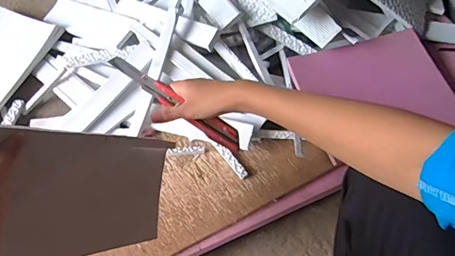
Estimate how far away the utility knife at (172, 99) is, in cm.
51.7
